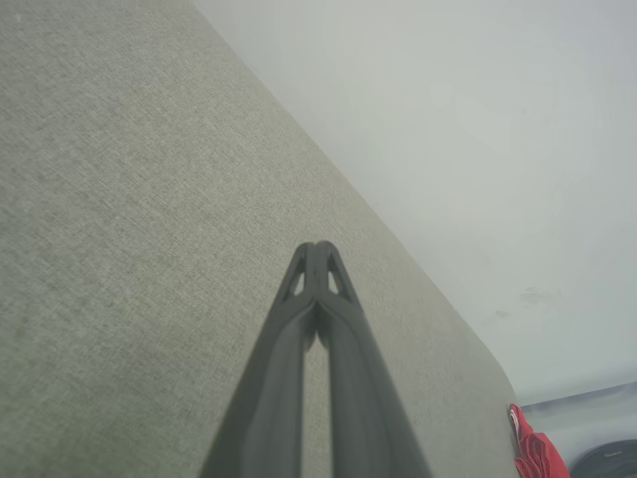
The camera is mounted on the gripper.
Is point 5,167 or point 612,292 the nearer one? Point 5,167
In the actual world, point 470,117 is how far from point 440,404? 47.9cm
Which is closest to the camera between point 440,404 and point 480,153? Point 440,404
What's the camera's distance to point 470,117? 57.1cm
